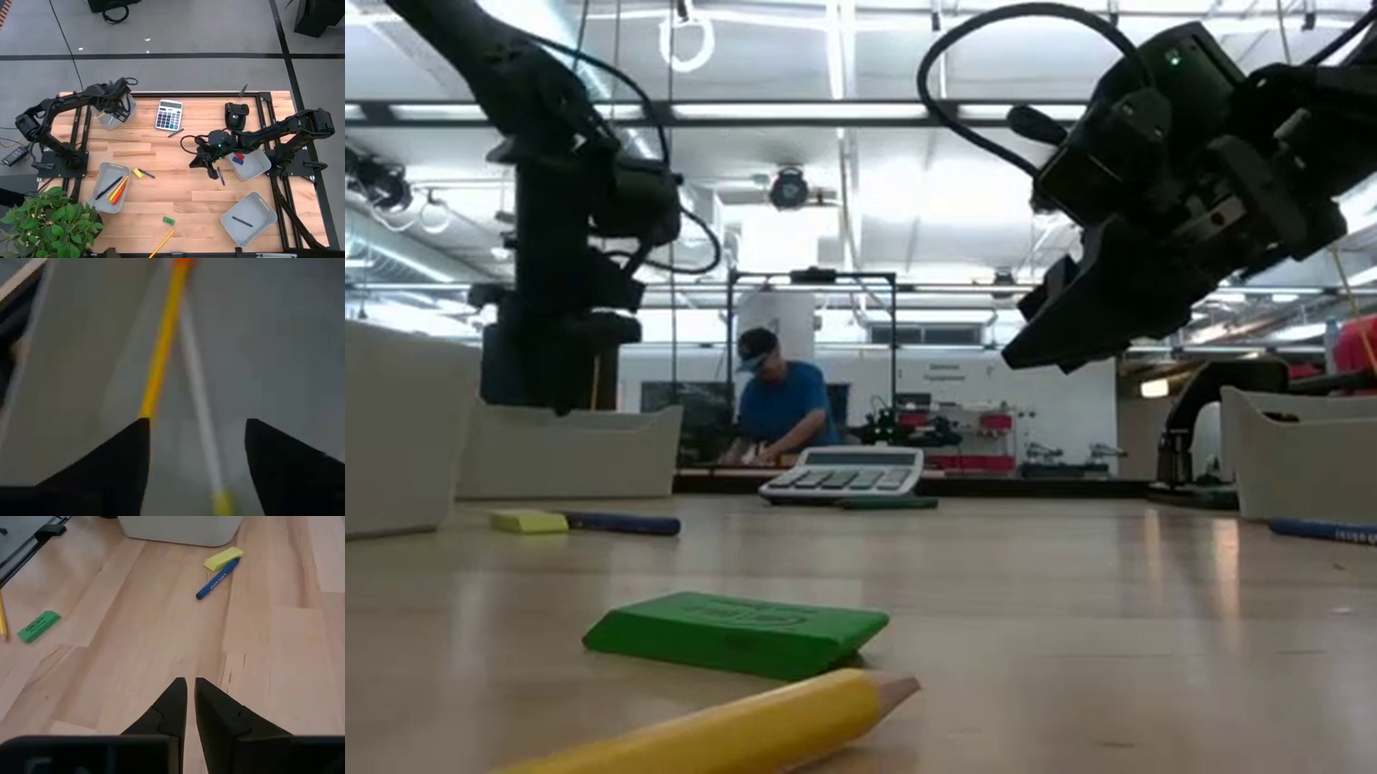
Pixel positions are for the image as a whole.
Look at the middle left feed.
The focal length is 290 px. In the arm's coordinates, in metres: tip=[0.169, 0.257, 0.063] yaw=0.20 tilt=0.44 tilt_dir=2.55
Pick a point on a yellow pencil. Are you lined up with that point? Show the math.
Yellow pencil: at (160, 337)
Where the gripper would land: (232, 409)
Error right in the picture ~ -0.045 m
Error up in the picture ~ 0.046 m
Picture right, in the arm's axes = (cos(yaw), sin(yaw)) = (cos(0.20), sin(0.20)) = (0.980, 0.199)
Picture up, in the arm's axes = (-sin(yaw), cos(yaw)) = (-0.199, 0.980)
Move = error right * picture right + error up * picture up = -0.045 * (0.980, 0.199) + 0.046 * (-0.199, 0.980) = (-0.053, 0.036) m
New position = tip + move = (0.169, 0.257) + (-0.053, 0.036) = (0.116, 0.293) m
Distance to move = sqrt((-0.053)**2 + 0.036**2) = 0.064 m
Lined up (within 0.02 m)? 0.064 >= 0.02, so no
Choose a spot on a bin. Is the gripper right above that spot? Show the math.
Bin: at (67, 355)
Where the gripper would land: (232, 409)
Error right in the picture ~ -0.084 m
Error up in the picture ~ 0.033 m
Picture right, in the arm's axes = (cos(yaw), sin(yaw)) = (cos(0.20), sin(0.20)) = (0.980, 0.199)
Picture up, in the arm's axes = (-sin(yaw), cos(yaw)) = (-0.199, 0.980)
Move = error right * picture right + error up * picture up = -0.084 * (0.980, 0.199) + 0.033 * (-0.199, 0.980) = (-0.089, 0.016) m
New position = tip + move = (0.169, 0.257) + (-0.089, 0.016) = (0.080, 0.273) m
Distance to move = sqrt((-0.089)**2 + 0.016**2) = 0.090 m
Lined up (within 0.02 m)? 0.090 >= 0.02, so no
